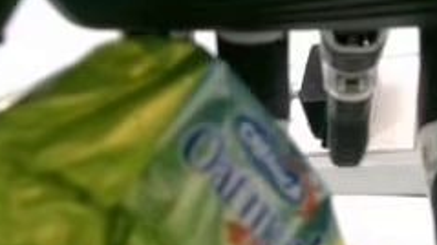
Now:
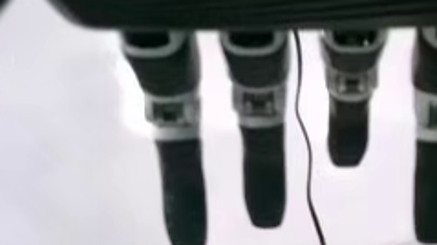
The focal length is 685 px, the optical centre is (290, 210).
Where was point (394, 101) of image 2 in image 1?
out of view
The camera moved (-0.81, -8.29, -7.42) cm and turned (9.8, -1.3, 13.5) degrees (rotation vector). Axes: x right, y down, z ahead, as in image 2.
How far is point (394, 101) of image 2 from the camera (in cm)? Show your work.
In image 1: out of view, so can't triangulate
Depth: about 59.3 cm
